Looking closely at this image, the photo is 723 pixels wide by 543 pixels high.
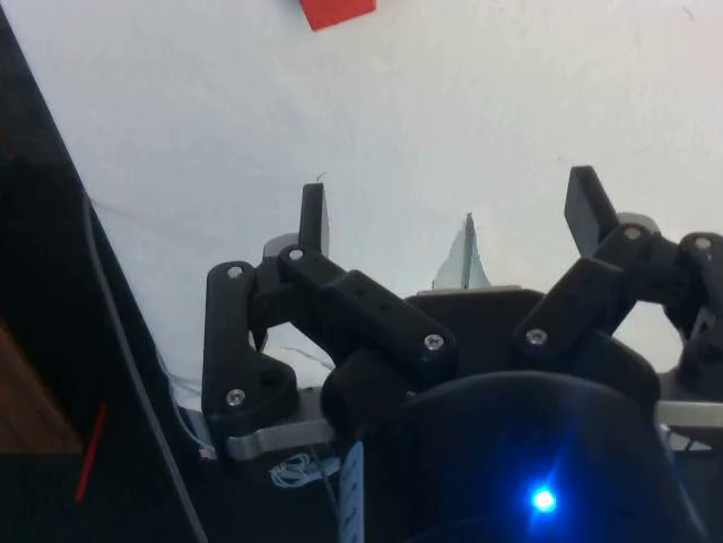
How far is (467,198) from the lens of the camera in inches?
27.23

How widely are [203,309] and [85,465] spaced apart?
487 millimetres

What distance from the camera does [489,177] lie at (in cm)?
67.2

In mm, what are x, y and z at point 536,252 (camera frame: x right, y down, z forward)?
(187, -33, 745)

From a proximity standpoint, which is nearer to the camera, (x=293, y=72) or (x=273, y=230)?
(x=293, y=72)

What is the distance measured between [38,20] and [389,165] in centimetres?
32.1

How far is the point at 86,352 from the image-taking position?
1.23 m

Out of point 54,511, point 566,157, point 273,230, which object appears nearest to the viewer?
point 566,157

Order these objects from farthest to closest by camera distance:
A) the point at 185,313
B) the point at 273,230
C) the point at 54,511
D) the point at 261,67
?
1. the point at 54,511
2. the point at 185,313
3. the point at 273,230
4. the point at 261,67

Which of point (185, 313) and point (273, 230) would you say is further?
point (185, 313)

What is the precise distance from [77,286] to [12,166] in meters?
0.27

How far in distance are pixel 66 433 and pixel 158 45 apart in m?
0.77

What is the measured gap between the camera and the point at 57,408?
1.09 m

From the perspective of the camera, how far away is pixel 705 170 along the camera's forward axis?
0.66 metres

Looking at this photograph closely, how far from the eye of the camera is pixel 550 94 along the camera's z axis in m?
0.60

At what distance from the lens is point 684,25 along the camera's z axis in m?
0.56

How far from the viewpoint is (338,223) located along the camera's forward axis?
2.355ft

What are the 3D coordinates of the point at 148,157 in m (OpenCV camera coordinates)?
(-0.206, -0.120, 0.661)

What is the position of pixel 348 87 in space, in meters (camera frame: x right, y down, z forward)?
(-0.013, -0.171, 0.601)

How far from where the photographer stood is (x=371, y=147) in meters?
0.65

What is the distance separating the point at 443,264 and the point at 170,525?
680mm

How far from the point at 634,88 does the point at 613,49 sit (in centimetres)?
4.6

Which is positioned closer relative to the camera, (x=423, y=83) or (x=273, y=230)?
(x=423, y=83)
